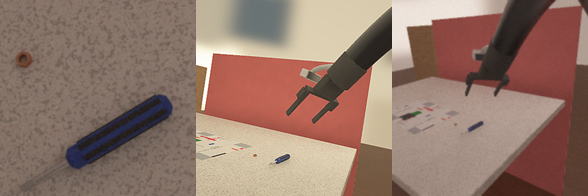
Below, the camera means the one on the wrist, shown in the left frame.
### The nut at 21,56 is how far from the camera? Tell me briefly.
The depth at the nut at 21,56 is 0.264 m.

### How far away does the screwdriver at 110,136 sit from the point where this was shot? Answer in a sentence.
From the lens, the screwdriver at 110,136 is about 0.230 m away.

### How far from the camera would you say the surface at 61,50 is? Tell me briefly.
The depth at the surface at 61,50 is 0.263 m.

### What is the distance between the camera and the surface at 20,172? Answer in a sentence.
From where the picture was taken, the surface at 20,172 is about 0.251 m away.

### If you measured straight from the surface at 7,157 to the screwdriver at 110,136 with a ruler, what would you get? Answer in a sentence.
The vector from the surface at 7,157 to the screwdriver at 110,136 has a length of 0.073 m.

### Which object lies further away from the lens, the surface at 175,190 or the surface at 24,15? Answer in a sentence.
Between the surface at 175,190 and the surface at 24,15, the object deeper in the scene is the surface at 24,15.

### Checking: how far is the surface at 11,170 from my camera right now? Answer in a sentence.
Measured from the camera, the surface at 11,170 is 0.252 m away.

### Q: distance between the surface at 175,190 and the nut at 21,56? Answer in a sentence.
Between the surface at 175,190 and the nut at 21,56, the distance is 0.133 m.

